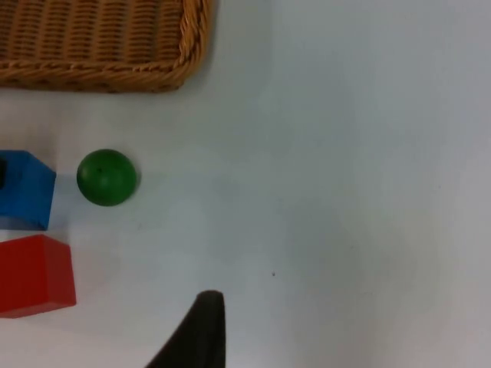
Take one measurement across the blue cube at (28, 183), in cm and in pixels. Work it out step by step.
Actual size: about 6.1 cm
Opposite edges: (28, 152), (28, 228)
Size in pixels = 228 - 152 = 76 px
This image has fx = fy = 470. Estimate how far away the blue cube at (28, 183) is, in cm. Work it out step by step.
Depth = focal length * actual size / size in pixels = 470 * 6.1 / 76 = 37.7 cm
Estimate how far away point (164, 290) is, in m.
0.362
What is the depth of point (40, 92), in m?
0.417
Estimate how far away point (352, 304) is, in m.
0.353
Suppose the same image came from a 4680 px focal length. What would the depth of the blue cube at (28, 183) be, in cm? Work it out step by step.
Depth = focal length * actual size / size in pixels = 4680 * 6.1 / 76 = 375.6 cm
